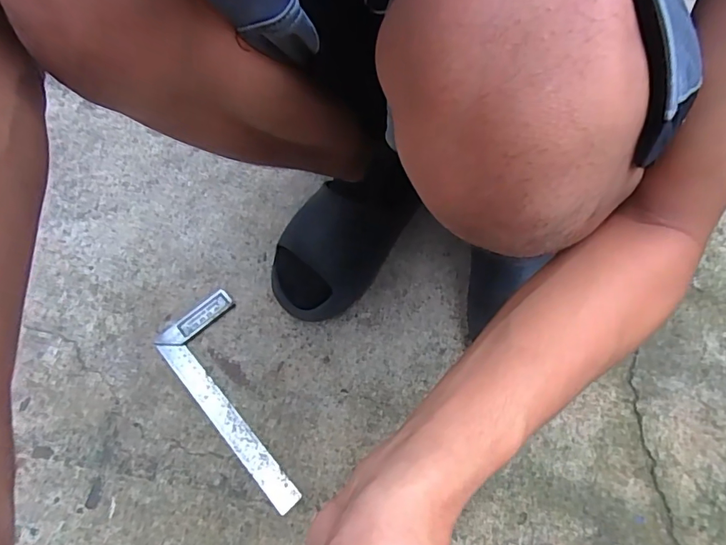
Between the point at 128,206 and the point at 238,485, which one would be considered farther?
the point at 128,206

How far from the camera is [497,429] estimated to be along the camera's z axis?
0.21 metres

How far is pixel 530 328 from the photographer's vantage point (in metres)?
0.25

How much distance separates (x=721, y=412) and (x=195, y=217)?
2.173ft

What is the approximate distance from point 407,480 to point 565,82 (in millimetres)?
151

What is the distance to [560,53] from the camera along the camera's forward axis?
0.16 m

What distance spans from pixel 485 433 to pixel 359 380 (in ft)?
1.15

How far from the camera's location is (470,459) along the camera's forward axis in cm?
19.4

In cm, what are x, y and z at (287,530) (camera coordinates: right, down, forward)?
(-7.5, 25.5, 47.7)

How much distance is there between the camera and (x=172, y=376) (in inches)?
21.93

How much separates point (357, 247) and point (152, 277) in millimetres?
266

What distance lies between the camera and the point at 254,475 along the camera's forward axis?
502mm

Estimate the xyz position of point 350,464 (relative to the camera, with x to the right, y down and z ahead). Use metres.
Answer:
(-0.013, 0.201, 0.506)

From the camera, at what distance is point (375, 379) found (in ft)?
1.79

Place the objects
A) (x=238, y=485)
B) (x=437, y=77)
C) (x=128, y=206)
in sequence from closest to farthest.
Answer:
1. (x=437, y=77)
2. (x=238, y=485)
3. (x=128, y=206)

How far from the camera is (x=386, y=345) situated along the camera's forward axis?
1.845 ft

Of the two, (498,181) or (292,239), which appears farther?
(292,239)

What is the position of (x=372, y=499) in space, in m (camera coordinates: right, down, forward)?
(0.004, 0.083, 0.176)

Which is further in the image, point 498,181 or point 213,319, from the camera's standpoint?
point 213,319

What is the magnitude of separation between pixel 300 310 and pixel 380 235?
0.14 m

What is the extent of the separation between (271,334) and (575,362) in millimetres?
401

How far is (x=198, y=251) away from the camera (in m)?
0.63

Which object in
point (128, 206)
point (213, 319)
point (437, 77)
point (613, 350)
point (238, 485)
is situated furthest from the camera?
point (128, 206)
